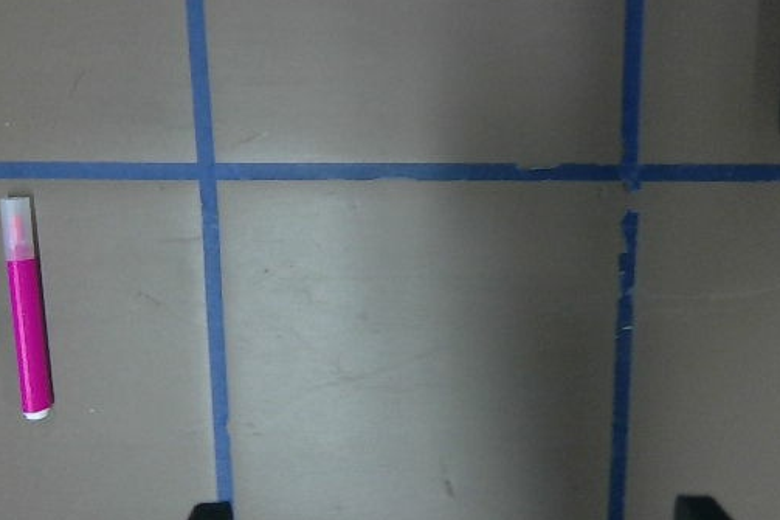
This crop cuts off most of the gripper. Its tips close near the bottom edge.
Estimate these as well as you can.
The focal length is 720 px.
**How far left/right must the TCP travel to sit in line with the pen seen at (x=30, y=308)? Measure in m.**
Relative to the jaws, the side-to-side position of the pen seen at (x=30, y=308) is 0.228 meters to the left.

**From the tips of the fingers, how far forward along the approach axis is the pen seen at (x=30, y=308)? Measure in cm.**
The approach-axis offset between the TCP and the pen seen at (x=30, y=308) is 26.1 centimeters.

